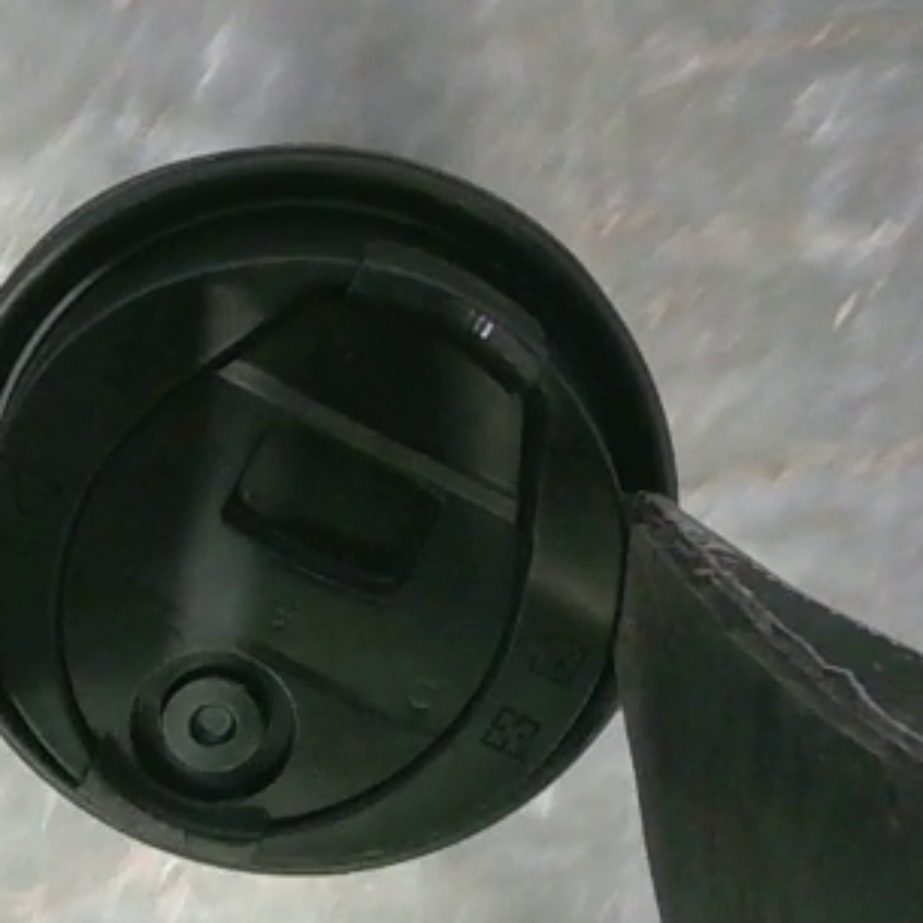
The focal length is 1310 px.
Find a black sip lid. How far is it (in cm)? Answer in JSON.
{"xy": [301, 416], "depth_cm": 14.0}
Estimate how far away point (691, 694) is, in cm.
11.7
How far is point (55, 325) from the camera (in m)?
0.145
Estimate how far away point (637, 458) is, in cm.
15.1
